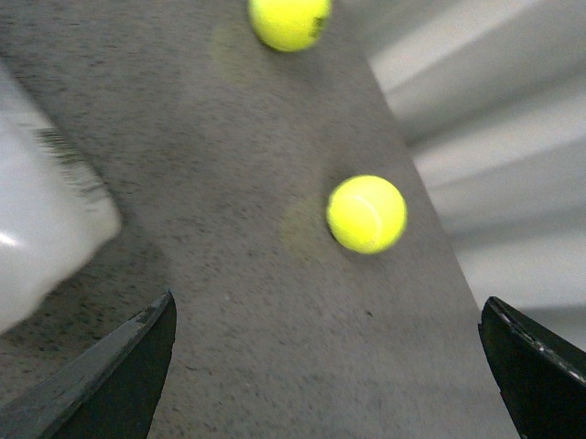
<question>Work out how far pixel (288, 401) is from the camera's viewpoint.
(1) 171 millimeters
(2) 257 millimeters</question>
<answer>(2) 257 millimeters</answer>
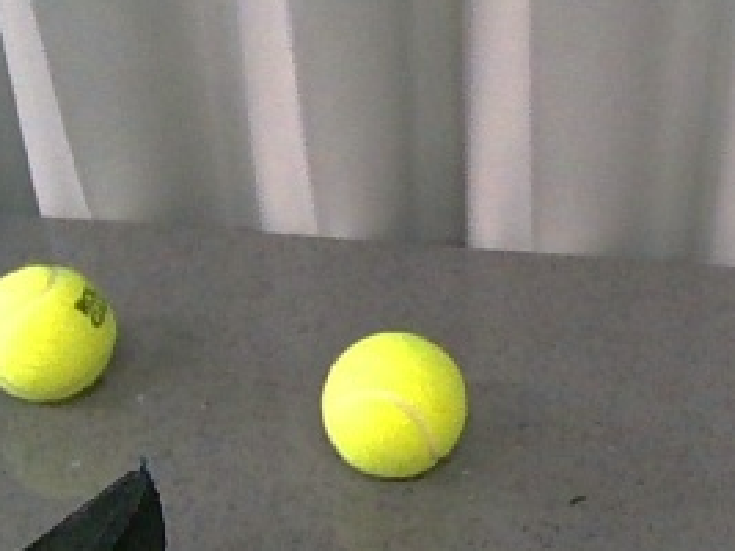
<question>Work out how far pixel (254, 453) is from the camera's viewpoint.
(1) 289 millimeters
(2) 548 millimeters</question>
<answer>(2) 548 millimeters</answer>
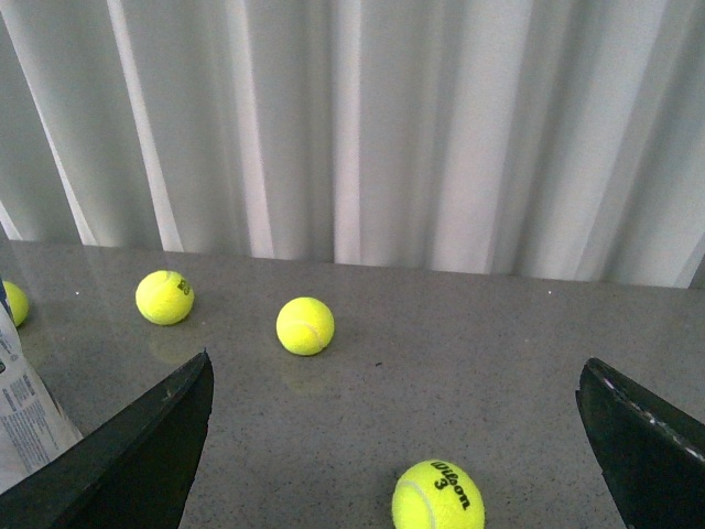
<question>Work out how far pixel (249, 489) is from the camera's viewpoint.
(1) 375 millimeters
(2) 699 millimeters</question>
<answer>(1) 375 millimeters</answer>
